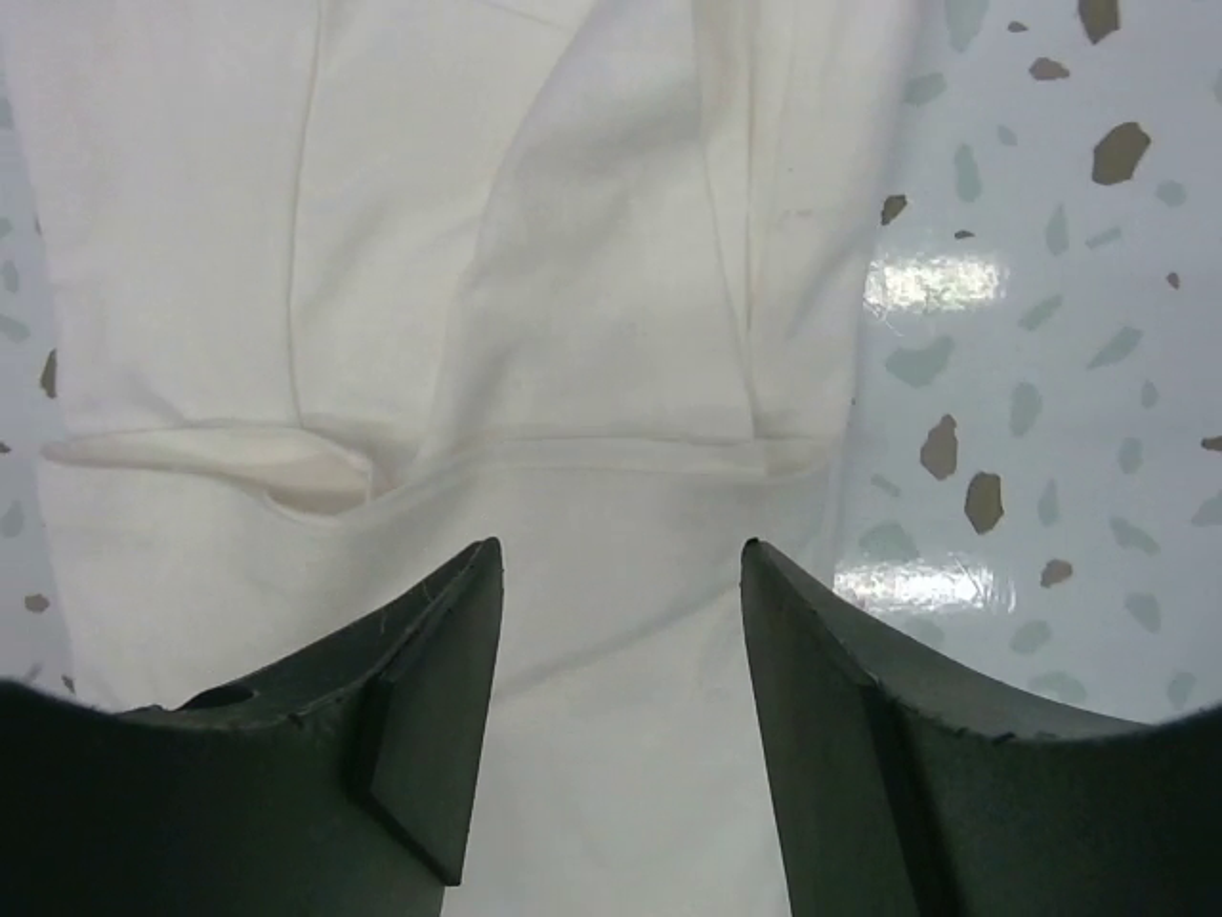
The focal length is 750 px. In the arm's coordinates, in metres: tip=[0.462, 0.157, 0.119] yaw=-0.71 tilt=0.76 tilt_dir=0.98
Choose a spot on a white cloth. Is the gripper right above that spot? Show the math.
White cloth: at (422, 277)
Spot straight below the gripper: (657, 485)
Offset right in the picture ≈ -0.080 m
Offset up in the picture ≈ 0.070 m
Picture right, in the arm's axes = (cos(yaw), sin(yaw)) = (cos(-0.71), sin(-0.71)) = (0.758, -0.652)
Picture up, in the arm's axes = (-sin(yaw), cos(yaw)) = (0.652, 0.758)
Move = offset right × picture right + offset up × picture up = -0.080 × (0.758, -0.652) + 0.070 × (0.652, 0.758) = (-0.015, 0.105) m
Goal = tip + move = (0.462, 0.157) + (-0.015, 0.105) = (0.447, 0.262) m
Length of the move = √((-0.015)² + 0.105²) = 0.106 m
Lined up (within 0.02 m)? 0.106 ≥ 0.02, so no
